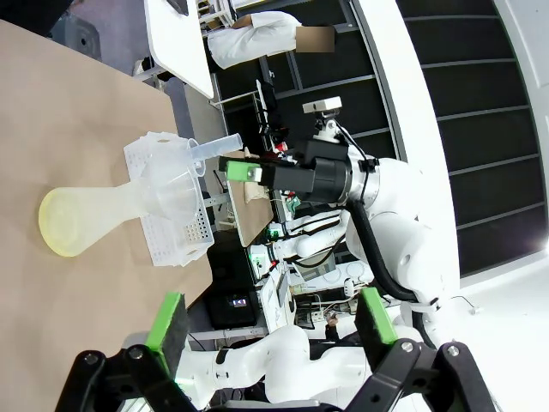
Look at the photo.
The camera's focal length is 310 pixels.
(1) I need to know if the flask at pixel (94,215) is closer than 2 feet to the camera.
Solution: yes
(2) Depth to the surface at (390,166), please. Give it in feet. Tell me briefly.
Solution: That's 1.5 feet.
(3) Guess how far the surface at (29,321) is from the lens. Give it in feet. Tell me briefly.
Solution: Approximately 1.0 feet.
